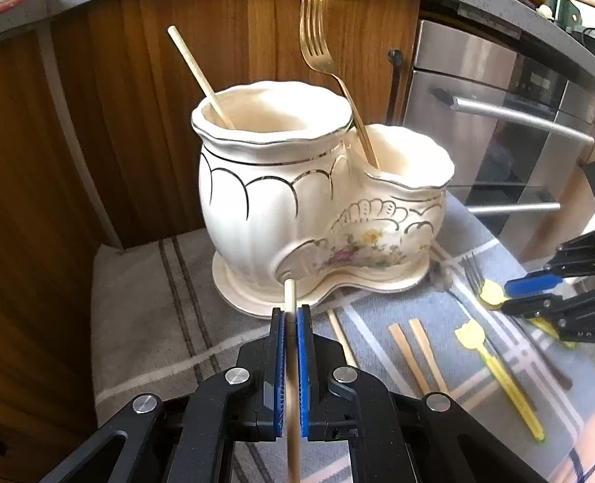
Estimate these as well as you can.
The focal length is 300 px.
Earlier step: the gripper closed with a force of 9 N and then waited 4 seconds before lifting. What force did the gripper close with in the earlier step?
9 N
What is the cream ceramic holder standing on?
The cream ceramic holder is standing on a striped cloth.
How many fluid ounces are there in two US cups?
There are 16 US fluid ounces in two US cups.
From the camera, how far is the gold fork at pixel <316, 43>?
183 mm
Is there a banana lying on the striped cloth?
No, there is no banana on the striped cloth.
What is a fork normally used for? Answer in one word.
Eating
